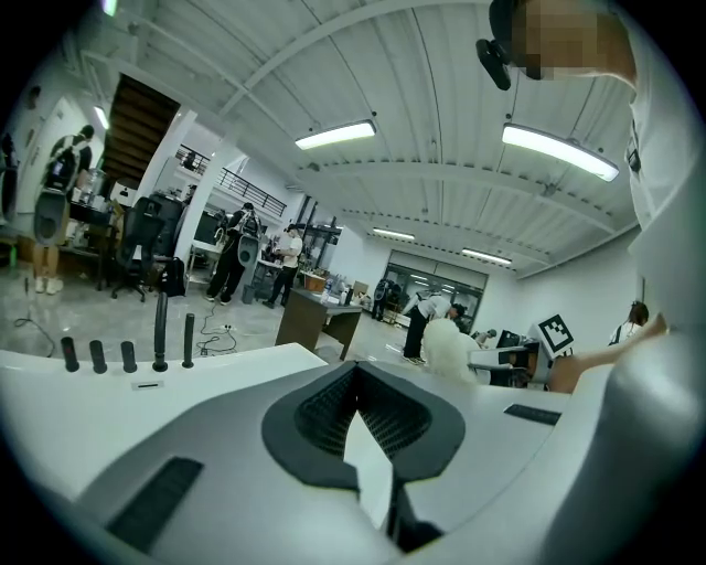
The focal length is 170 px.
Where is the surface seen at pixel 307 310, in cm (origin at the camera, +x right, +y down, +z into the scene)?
(-43.5, 26.2, 138.7)

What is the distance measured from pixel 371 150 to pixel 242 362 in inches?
108.18

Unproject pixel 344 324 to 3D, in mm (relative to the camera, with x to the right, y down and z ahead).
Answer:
(-162, 551, 2008)

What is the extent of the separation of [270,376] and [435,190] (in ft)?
10.27

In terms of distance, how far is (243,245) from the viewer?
2036 millimetres

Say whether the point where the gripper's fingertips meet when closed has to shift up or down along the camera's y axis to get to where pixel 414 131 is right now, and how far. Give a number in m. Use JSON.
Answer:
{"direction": "up", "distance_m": 1.765}

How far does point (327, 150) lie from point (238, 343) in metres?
2.97

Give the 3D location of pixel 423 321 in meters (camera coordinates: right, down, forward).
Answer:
(1.014, 0.649, 2.473)

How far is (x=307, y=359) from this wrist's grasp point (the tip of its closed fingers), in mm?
813

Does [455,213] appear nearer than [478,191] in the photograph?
No

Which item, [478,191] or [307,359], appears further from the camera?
[478,191]

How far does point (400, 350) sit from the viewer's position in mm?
3140

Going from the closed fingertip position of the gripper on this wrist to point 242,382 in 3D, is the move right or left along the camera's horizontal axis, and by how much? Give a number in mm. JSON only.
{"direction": "left", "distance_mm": 417}

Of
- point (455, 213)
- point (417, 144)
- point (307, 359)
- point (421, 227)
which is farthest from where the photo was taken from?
point (421, 227)

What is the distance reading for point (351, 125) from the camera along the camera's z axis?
54.37 inches

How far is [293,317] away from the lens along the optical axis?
4.742 ft

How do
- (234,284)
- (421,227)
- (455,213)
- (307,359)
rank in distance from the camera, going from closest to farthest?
(307,359), (234,284), (455,213), (421,227)

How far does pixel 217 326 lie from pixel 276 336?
0.72 m

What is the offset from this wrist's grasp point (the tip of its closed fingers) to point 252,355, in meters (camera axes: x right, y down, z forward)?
(-0.467, 0.276, 0.509)

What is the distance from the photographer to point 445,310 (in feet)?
7.37

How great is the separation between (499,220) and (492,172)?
4.054ft

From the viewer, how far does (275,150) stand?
241.6 centimetres

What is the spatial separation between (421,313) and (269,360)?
2.23 meters

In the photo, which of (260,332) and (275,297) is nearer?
(260,332)

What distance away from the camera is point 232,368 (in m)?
0.50

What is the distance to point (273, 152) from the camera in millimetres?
2411

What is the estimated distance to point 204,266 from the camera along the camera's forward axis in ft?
8.18
